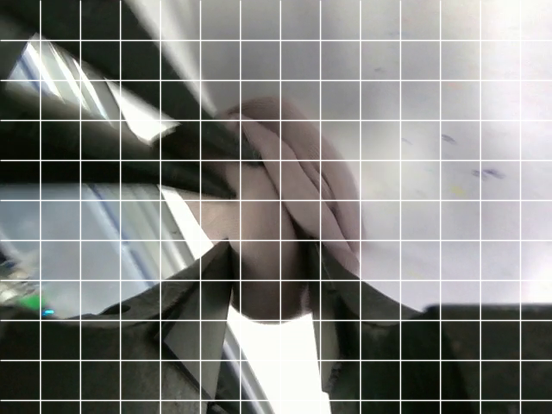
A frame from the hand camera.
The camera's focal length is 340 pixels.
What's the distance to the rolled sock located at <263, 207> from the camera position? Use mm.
Looks like 126 millimetres.
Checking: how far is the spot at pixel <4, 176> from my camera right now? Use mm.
Its depth is about 63 millimetres.
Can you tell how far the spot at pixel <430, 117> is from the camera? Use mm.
Depth: 107 millimetres.
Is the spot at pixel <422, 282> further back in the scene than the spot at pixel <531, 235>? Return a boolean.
true
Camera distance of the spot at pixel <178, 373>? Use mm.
75 millimetres.
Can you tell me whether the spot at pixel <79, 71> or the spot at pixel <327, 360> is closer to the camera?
The spot at pixel <327, 360> is closer.
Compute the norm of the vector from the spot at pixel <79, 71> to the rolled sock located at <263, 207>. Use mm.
About 160 millimetres.
